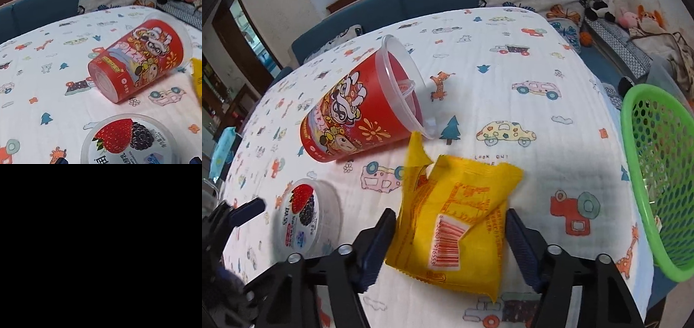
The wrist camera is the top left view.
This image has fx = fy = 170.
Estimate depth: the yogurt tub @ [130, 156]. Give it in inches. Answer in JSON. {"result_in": 5.1}
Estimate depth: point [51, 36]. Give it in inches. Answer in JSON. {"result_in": 15.6}
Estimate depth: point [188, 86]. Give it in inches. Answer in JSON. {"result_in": 8.3}
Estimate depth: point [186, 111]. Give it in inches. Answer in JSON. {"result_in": 7.1}
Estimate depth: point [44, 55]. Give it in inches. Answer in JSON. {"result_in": 12.7}
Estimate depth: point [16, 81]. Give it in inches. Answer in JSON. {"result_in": 10.6}
